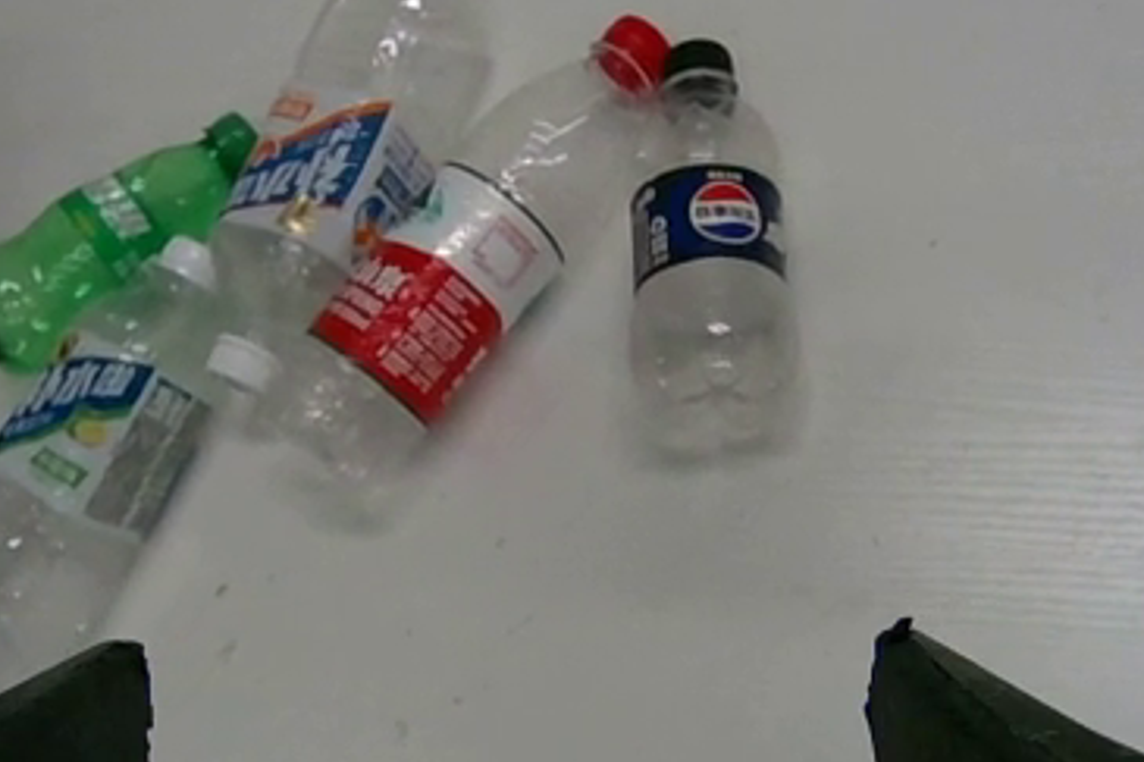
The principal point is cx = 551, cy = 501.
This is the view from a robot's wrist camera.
What translation vector, in cm, points from the camera to the red label? Axes: x right, y down, z forward.
(-5.6, -6.8, 46.4)
Using a camera-centered coordinate system with x right, y down, z forward, where is the bottle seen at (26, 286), in cm?
(-23.4, -9.6, 55.0)
